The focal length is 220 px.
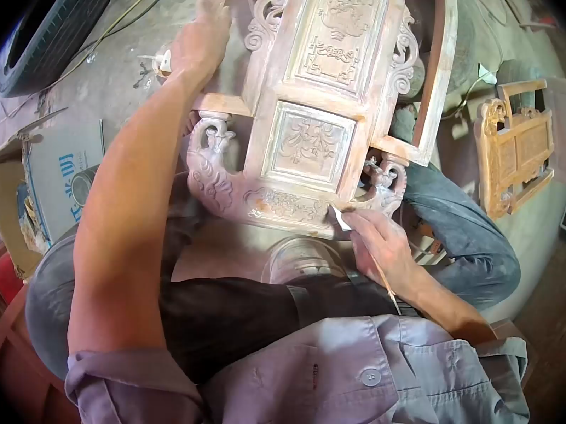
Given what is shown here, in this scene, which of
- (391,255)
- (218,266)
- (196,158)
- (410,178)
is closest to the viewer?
(391,255)

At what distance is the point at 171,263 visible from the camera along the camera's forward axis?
0.254 meters

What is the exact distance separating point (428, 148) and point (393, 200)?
0.116 meters

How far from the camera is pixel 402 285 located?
26.5 centimetres

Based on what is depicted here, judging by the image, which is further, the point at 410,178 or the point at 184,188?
the point at 410,178

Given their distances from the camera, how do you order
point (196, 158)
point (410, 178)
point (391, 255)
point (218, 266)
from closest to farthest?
point (391, 255), point (196, 158), point (410, 178), point (218, 266)

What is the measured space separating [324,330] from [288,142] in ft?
0.819

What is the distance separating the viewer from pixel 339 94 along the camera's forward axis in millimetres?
277

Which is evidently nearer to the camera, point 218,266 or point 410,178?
point 410,178

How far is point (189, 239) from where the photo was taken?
1.038 feet

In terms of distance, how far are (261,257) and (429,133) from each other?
50.7cm

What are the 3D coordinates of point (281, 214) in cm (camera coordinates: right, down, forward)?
(-0.3, 0.3, 33.9)

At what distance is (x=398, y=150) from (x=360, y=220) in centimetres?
13.9

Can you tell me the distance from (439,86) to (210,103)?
376 mm

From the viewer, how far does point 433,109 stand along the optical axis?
27.3cm

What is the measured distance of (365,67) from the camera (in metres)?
0.255

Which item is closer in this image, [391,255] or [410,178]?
[391,255]

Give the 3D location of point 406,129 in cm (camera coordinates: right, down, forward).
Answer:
(27.7, -19.1, 41.1)

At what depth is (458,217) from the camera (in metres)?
0.333

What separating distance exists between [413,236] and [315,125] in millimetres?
535

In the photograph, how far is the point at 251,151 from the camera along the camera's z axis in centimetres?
30.3

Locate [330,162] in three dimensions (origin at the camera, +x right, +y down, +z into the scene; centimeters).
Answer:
(7.0, -7.5, 31.7)

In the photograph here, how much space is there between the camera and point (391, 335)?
18.5cm
